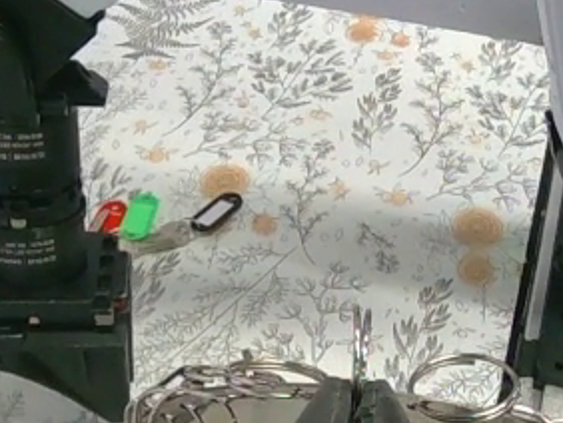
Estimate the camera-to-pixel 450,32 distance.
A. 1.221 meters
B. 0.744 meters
B.
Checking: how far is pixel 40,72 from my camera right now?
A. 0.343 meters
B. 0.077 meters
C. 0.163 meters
A.
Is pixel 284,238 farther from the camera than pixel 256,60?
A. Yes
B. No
B.
